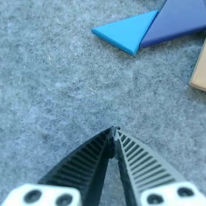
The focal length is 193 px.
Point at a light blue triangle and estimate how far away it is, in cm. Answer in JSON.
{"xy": [125, 32], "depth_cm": 12.7}
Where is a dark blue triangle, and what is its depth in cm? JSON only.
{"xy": [179, 19], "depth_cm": 12.5}
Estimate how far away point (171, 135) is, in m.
0.128
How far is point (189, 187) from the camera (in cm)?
7.6
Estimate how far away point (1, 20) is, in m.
0.148
